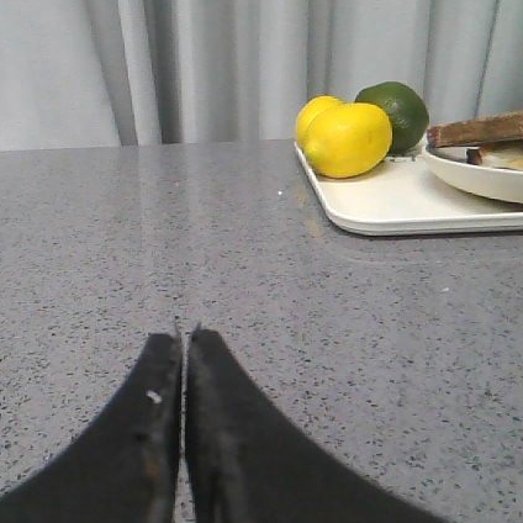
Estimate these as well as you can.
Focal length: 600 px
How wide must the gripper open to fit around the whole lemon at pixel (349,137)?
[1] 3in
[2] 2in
[1] 3in

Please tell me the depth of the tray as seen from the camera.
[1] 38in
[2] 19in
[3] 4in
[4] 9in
[2] 19in

